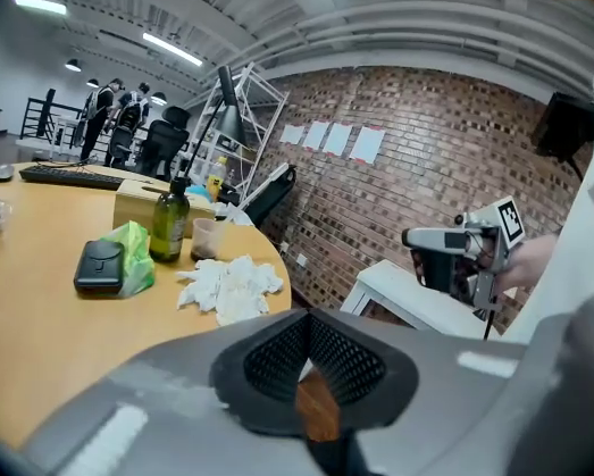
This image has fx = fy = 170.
Between the tissues near (231, 283) and the spot at pixel (285, 348), which is at greater depth?
the tissues near (231, 283)

Distance of the spot at pixel (395, 103) from camera < 53 cm? (yes/no)
no

What's the distance to the spot at pixel (443, 298) from the camera position?
approx. 75.5 cm

What's the as-the-crow-flies distance from the tissues near (231, 283) to the spot at pixel (395, 103)?
approx. 166.2 cm

Along the viewing direction, how far away is the spot at pixel (248, 239)?
approx. 55.2 cm

